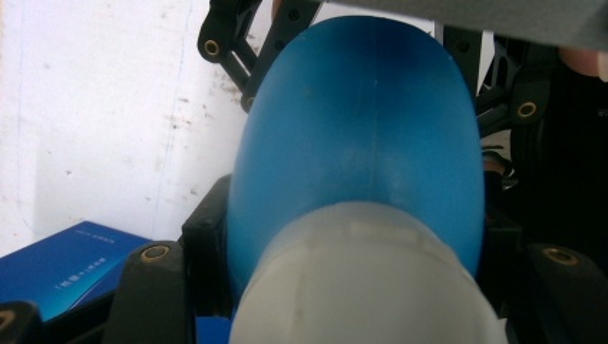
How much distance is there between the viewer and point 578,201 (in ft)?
1.407

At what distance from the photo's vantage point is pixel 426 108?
2.81 inches

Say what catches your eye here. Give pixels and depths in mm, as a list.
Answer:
- white cap (359, 285): 50 mm

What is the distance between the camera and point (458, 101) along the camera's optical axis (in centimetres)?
7.6

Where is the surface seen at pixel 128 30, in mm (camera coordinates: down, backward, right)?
(-149, -326, -186)

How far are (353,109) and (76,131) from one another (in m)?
0.399

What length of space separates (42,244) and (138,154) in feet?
0.429

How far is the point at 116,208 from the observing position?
1.232 feet

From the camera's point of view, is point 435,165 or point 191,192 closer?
point 435,165

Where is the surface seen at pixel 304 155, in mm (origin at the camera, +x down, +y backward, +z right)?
(-4, -69, 0)

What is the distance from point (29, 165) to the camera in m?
0.374

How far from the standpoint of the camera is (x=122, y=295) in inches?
2.27

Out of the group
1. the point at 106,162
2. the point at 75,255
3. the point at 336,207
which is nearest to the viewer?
the point at 336,207

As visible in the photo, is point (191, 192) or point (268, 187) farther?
point (191, 192)

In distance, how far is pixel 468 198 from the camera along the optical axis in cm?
7.3

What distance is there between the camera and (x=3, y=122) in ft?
1.195

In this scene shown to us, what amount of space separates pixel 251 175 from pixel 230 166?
283mm

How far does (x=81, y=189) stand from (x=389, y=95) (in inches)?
16.62
